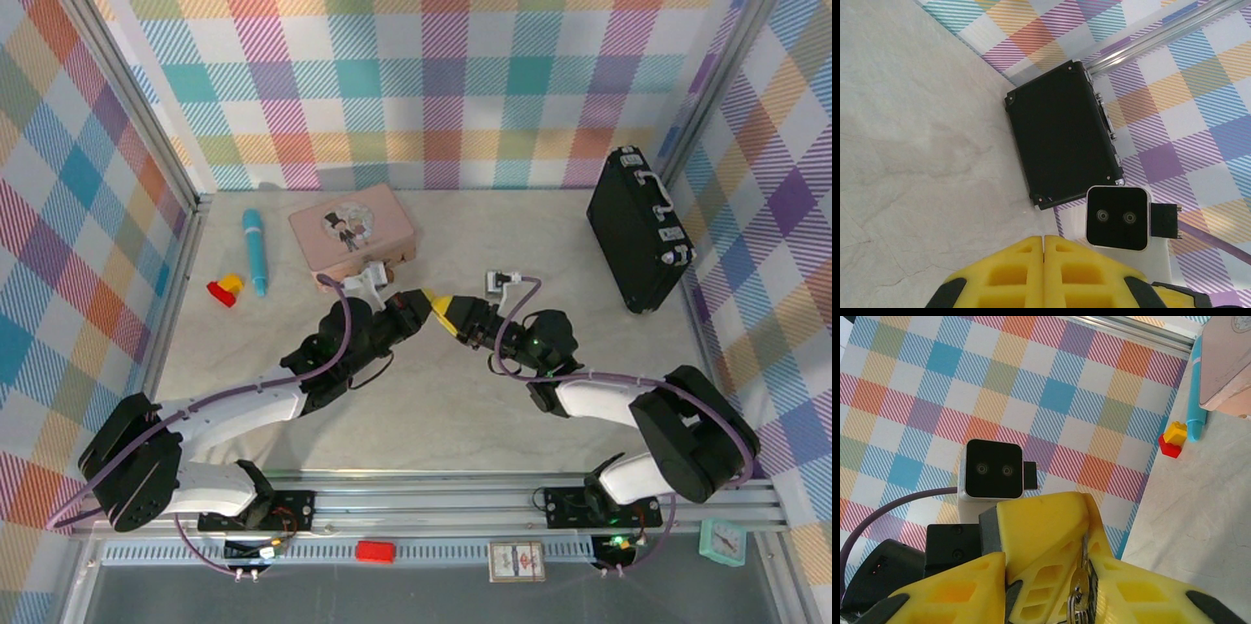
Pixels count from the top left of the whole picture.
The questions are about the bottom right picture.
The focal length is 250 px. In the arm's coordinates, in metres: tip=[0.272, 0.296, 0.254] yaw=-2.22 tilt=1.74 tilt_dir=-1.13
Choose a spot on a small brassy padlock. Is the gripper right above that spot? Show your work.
Small brassy padlock: at (1079, 583)
Spot straight below the gripper: (1046, 565)
Error right in the picture ≈ -0.002 m
Error up in the picture ≈ 0.003 m
Picture right, in the arm's axes = (cos(yaw), sin(yaw)) = (cos(-2.22), sin(-2.22)) = (-0.605, -0.797)
Picture up, in the arm's axes = (-sin(yaw), cos(yaw)) = (0.797, -0.605)
Move = error right · picture right + error up · picture up = -0.002 · (-0.605, -0.797) + 0.003 · (0.797, -0.605) = (0.004, 0.000) m
Goal = tip + move = (0.272, 0.296) + (0.004, 0.000) = (0.276, 0.296) m
Distance to move = √(0.004² + 0.000²) = 0.004 m
Lined up (within 0.02 m)? 0.004 < 0.02, so yes
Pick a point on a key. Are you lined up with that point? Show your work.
Key: at (1084, 544)
Spot straight below the gripper: (1046, 565)
Error right in the picture ≈ 0.012 m
Error up in the picture ≈ 0.001 m
Picture right, in the arm's axes = (cos(yaw), sin(yaw)) = (cos(-2.22), sin(-2.22)) = (-0.605, -0.797)
Picture up, in the arm's axes = (-sin(yaw), cos(yaw)) = (0.797, -0.605)
Move = error right · picture right + error up · picture up = 0.012 · (-0.605, -0.797) + 0.001 · (0.797, -0.605) = (-0.006, -0.010) m
Goal = tip + move = (0.272, 0.296) + (-0.006, -0.010) = (0.266, 0.286) m
Distance to move = √((-0.006)² + (-0.010)²) = 0.012 m
Lined up (within 0.02 m)? 0.012 < 0.02, so yes
